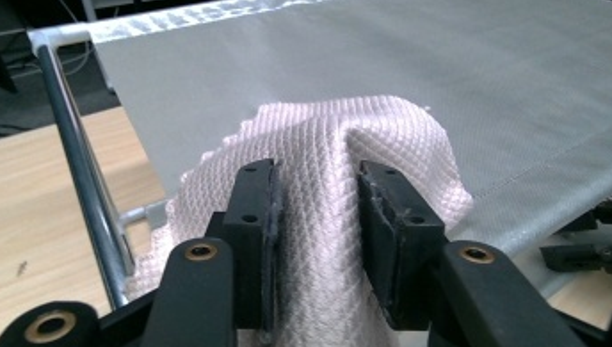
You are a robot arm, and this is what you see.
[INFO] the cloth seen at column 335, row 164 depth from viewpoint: 11.5 centimetres
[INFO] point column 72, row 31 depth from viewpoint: 25.6 centimetres
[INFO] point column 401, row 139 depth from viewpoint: 14.2 centimetres
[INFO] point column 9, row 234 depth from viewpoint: 35.7 centimetres
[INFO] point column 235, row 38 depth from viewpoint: 27.7 centimetres
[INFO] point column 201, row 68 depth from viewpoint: 24.3 centimetres
